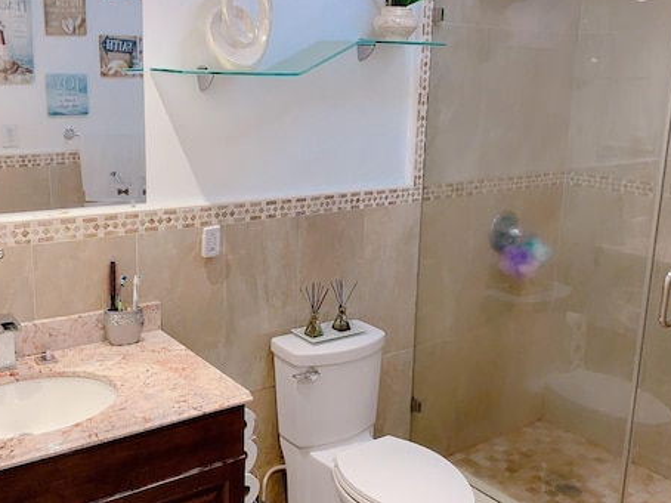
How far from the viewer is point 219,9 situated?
2.08 meters

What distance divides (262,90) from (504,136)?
41.1 inches

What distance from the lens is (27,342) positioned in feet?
6.28

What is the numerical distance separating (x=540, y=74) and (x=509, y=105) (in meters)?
0.17

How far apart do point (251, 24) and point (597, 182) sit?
1.50m

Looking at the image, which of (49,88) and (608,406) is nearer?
(49,88)

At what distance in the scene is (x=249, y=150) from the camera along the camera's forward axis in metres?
2.30

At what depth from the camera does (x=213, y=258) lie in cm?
225

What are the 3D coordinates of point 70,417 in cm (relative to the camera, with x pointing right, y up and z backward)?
(-65, -41, -180)

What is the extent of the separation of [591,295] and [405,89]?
1.09m

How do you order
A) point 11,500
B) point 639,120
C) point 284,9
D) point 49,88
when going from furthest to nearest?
point 639,120, point 284,9, point 49,88, point 11,500

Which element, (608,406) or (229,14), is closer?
(229,14)

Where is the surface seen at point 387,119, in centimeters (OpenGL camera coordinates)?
(18, 46, -263)

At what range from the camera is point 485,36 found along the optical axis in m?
2.74

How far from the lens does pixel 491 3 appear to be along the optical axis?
2721 mm

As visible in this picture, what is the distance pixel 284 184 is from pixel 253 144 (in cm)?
17

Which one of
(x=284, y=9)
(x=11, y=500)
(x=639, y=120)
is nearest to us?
(x=11, y=500)

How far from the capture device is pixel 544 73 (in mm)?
2870

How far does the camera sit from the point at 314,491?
243cm

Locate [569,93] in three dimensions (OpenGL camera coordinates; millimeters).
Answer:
(884, 596, -2908)

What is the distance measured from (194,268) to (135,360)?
39cm

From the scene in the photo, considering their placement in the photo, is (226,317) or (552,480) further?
(552,480)

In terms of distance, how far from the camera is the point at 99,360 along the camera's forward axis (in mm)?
1904
